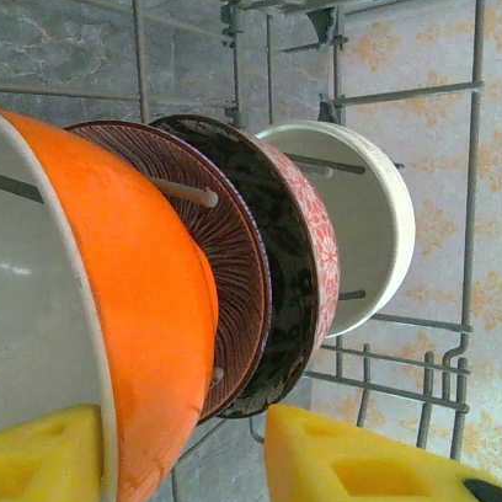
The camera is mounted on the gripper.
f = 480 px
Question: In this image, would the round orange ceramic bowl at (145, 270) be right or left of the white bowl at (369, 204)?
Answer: Left

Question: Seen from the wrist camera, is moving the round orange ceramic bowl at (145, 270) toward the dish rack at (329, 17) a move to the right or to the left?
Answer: Right

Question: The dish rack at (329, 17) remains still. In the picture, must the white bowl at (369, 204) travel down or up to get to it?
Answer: Up

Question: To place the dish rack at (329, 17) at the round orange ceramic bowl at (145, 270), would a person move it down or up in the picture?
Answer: Down

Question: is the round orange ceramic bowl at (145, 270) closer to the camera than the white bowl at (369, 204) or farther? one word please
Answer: Closer

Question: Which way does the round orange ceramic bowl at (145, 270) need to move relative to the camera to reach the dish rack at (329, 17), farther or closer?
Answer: Farther

